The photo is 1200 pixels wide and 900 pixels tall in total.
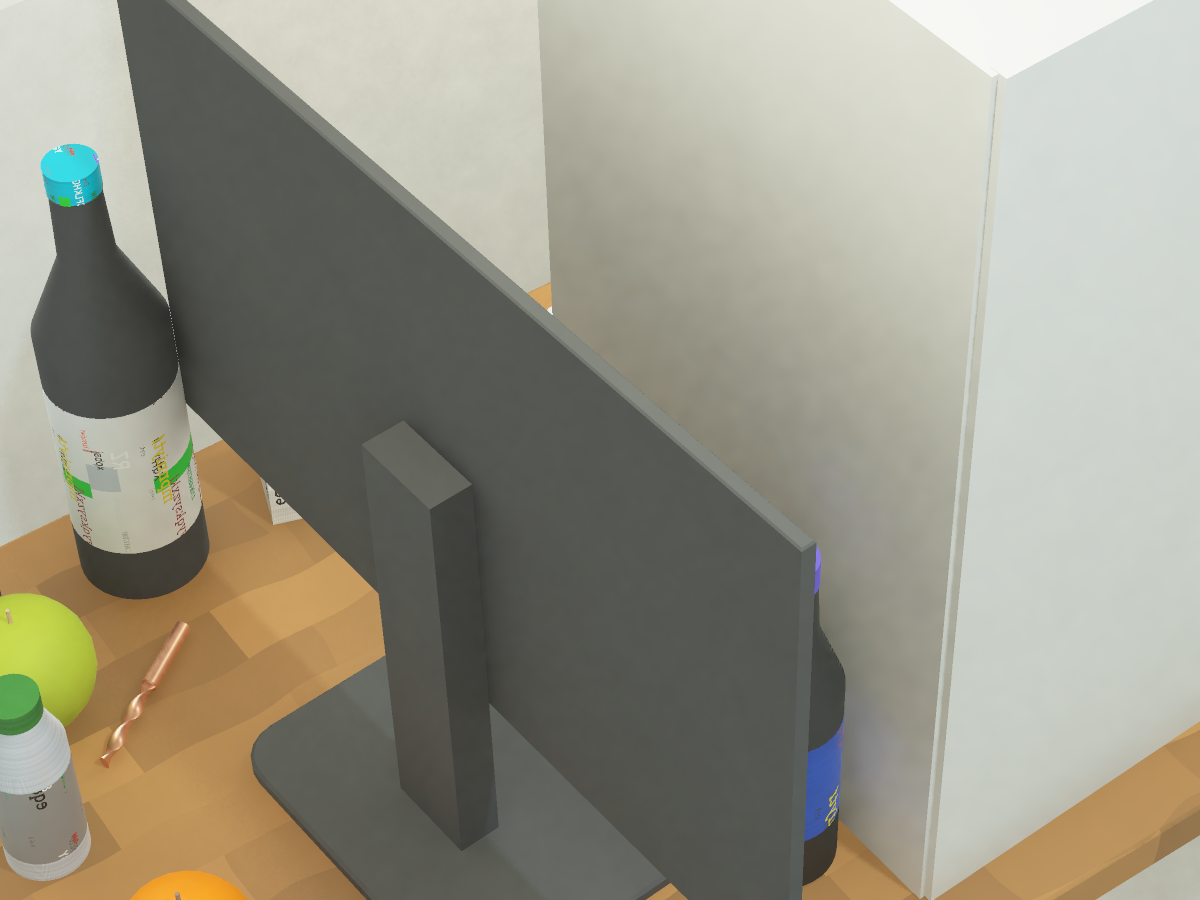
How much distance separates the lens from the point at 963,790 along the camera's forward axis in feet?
5.204

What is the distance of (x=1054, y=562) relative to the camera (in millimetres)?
1501

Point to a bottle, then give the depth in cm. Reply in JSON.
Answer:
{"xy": [114, 398], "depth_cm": 168.0}

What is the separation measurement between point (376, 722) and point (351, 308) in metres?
0.316

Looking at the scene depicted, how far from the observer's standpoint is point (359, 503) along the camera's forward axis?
1607 mm

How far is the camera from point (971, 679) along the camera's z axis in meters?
1.519

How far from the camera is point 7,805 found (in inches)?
63.66

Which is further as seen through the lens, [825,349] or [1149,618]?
[1149,618]

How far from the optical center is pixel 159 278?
2.031 metres

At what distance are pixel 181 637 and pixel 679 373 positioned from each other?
1.190ft

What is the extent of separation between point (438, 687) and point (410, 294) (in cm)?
23.6

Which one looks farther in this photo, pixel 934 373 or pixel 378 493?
pixel 378 493

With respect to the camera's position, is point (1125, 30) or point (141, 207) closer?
point (1125, 30)

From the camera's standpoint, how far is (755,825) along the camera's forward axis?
4.602 feet

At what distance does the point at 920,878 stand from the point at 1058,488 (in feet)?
0.889

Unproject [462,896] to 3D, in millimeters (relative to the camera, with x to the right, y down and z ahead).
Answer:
(-72, 235, 1637)

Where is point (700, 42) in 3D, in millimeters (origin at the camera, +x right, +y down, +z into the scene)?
(46, -185, 1414)

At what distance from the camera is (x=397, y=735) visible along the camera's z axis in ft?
5.415
